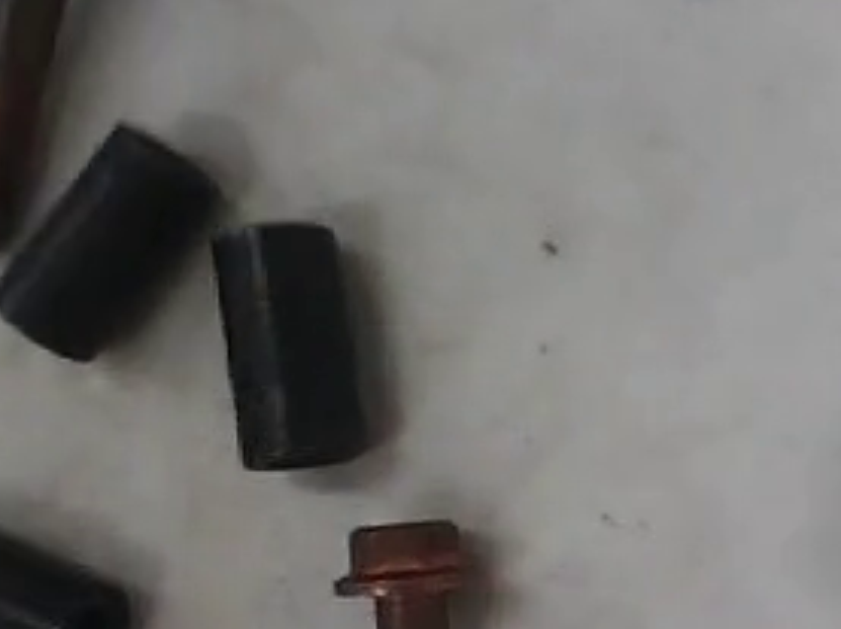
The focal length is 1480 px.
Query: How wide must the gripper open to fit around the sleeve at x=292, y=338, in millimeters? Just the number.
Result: 19
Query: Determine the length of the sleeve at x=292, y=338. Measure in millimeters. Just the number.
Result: 36
